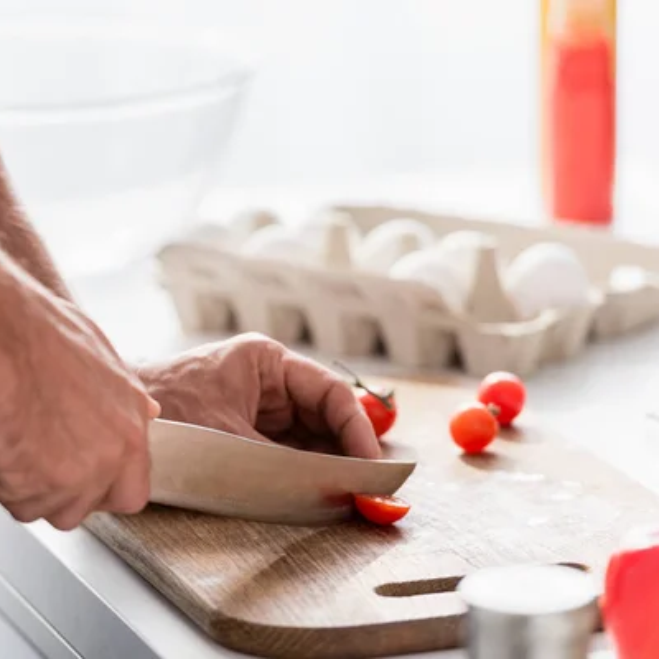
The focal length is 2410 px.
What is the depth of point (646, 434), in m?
1.416
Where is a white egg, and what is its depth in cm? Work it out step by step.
Position in the image: (547, 280)
Opposite edges: (504, 280), (590, 280)
Size in pixels = 590 − 504 = 86 px
Actual size ≈ 5.5 cm
Distance from the camera = focal length × actual size / size in pixels = 2410 × 5.5 / 86 = 154.1 cm
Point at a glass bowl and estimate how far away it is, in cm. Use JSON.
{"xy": [111, 132], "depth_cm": 158.7}
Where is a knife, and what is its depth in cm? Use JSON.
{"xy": [247, 475], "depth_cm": 122.5}
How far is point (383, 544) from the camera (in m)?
1.226
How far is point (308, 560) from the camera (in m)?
1.212
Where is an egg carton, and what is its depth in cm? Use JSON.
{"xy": [414, 305], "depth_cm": 152.4}
